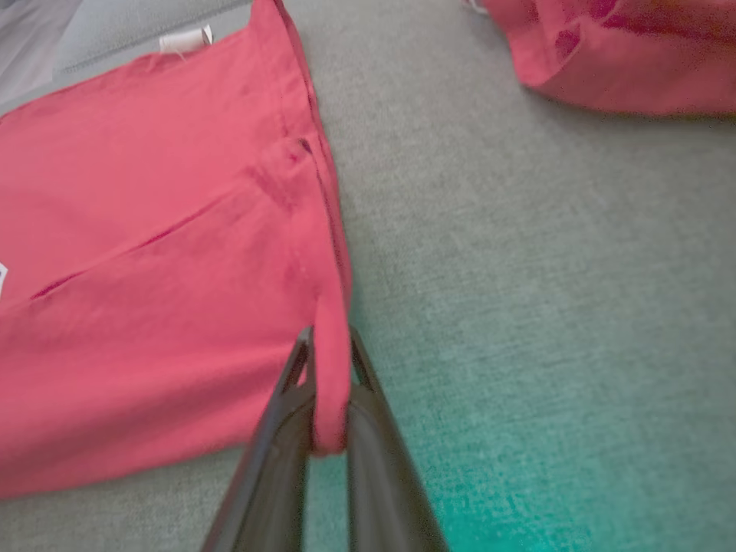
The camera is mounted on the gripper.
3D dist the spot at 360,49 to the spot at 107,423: 20.0 centimeters
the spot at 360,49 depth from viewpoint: 20.0 centimeters
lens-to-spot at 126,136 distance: 17.9 centimeters
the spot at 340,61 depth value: 19.5 centimeters
